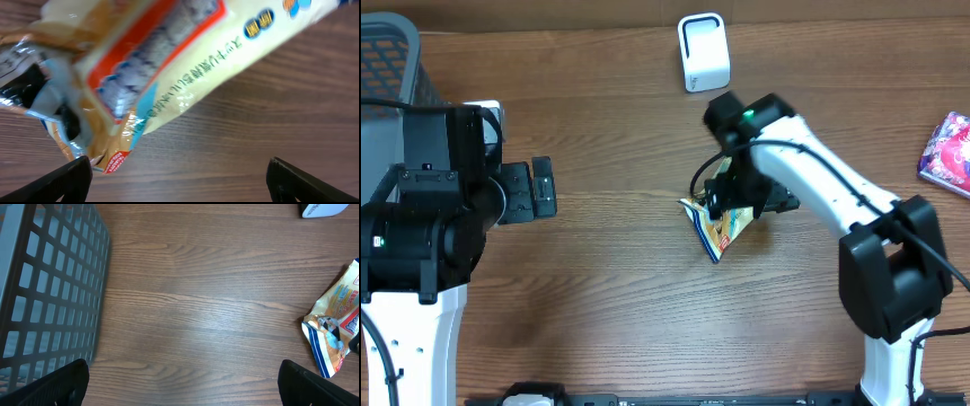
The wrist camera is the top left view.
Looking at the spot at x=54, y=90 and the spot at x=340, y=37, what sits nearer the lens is the spot at x=54, y=90.
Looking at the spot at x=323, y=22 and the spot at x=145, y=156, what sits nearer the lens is the spot at x=323, y=22.
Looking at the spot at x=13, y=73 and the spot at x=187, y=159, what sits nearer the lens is the spot at x=13, y=73.
